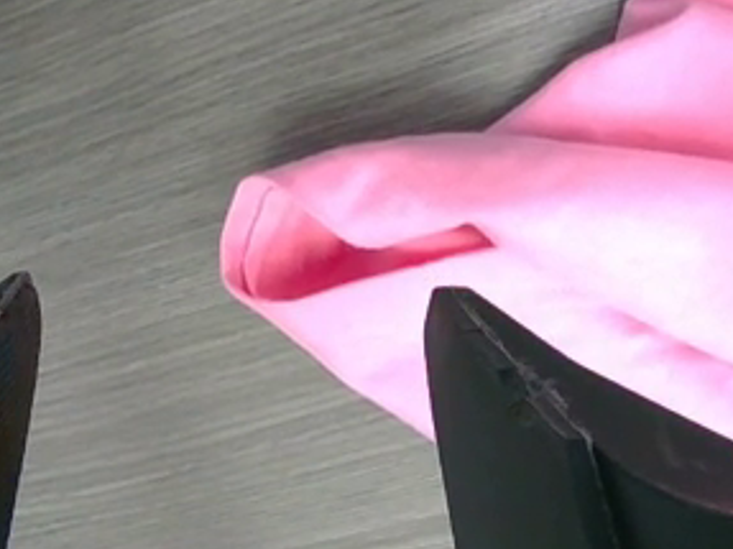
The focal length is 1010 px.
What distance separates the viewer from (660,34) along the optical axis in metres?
0.259

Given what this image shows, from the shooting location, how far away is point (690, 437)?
9.4cm

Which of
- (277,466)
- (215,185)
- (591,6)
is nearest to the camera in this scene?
(591,6)

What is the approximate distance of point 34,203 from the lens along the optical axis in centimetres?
31.5

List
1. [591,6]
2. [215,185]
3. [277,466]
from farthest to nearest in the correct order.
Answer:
1. [277,466]
2. [215,185]
3. [591,6]

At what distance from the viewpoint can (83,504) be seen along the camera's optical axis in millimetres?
350

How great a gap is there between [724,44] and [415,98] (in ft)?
0.272

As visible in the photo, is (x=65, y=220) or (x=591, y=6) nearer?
(x=591, y=6)

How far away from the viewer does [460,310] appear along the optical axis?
0.136m

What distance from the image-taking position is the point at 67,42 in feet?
0.970

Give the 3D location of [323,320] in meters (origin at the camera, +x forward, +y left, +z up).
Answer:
(0.287, 0.013, -0.013)

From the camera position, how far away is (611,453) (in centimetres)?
8.8

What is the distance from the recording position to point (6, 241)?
1.050 feet

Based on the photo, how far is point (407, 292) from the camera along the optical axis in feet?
0.941

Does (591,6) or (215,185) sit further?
(215,185)

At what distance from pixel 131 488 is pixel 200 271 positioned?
0.084m

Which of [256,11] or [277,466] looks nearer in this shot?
[256,11]

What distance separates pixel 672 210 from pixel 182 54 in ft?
0.474

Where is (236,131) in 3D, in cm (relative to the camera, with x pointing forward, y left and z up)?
(30.0, 4.0, 4.3)

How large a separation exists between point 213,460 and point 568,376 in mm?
245

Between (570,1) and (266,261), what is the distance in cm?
11.1

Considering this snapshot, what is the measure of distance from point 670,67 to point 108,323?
7.38 inches

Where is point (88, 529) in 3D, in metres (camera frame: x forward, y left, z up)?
(0.353, 0.098, -0.089)
